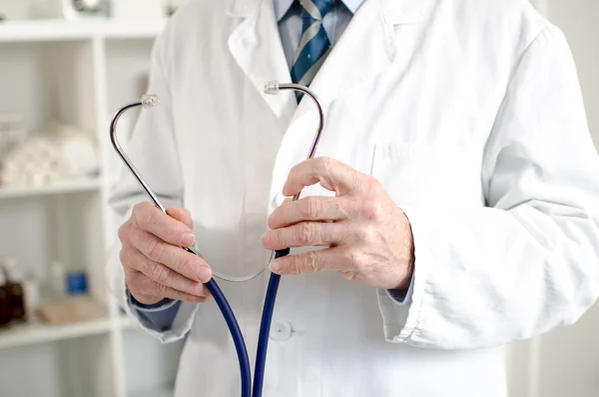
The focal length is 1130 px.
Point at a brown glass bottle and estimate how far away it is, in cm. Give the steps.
Location: (16, 301)
Opposite edges: (13, 283), (19, 320)
Size in the image = sqrt((19 - 13)**2 + (320 - 283)**2) = 37 px
Physical size ~ 8.0 cm
Distance = focal length * physical size / size in the image = 1130 * 8.0 / 37 = 244.3 cm
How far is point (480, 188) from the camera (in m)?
1.447
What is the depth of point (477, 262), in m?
1.350
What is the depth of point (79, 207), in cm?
258.7
